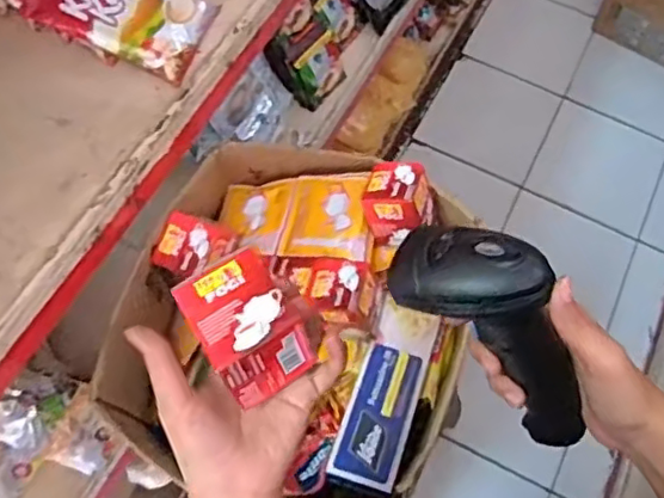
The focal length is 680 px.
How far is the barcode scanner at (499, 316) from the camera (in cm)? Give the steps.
Endpoints: (400, 243), (585, 430)
Physical span: about 16.0 cm
Span in pixels = sqrt((585 - 400)^2 + (430 - 243)^2) = 263 px
Distance = focal length * physical span / span in pixels = 680 * 16.0 / 263 = 41.4 cm
